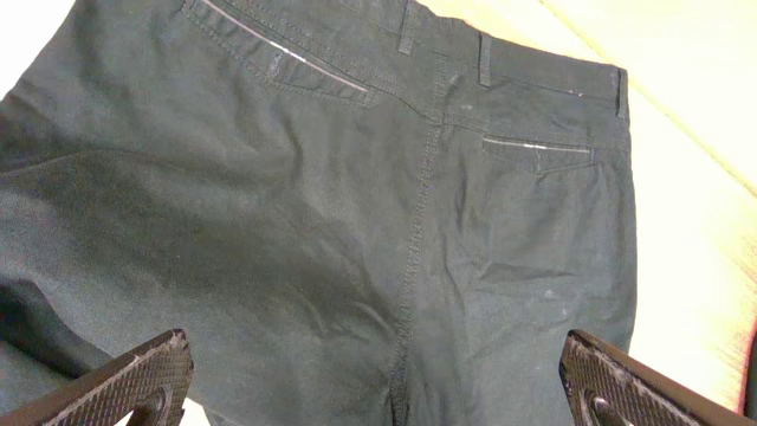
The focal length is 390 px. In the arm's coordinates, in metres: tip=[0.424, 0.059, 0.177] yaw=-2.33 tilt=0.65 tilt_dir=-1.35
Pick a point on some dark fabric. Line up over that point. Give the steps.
Dark fabric: at (282, 193)
Going straight down, the gripper lands at: (274, 279)
Gap right in the picture ≈ 0.004 m
Gap up in the picture ≈ 0.059 m
Picture right, in the arm's axes = (cos(yaw), sin(yaw)) = (cos(-2.33), sin(-2.33)) = (-0.688, -0.725)
Picture up, in the arm's axes = (-sin(yaw), cos(yaw)) = (0.725, -0.688)
Move = gap right × picture right + gap up × picture up = 0.004 × (-0.688, -0.725) + 0.059 × (0.725, -0.688) = (0.040, -0.043) m
Target = tip + move = (0.424, 0.059) + (0.040, -0.043) = (0.464, 0.016) m
Length of the move = √(0.040² + (-0.043)²) = 0.059 m
Lined up before the move (within 0.02 m)? 0.059 ≥ 0.02, so no
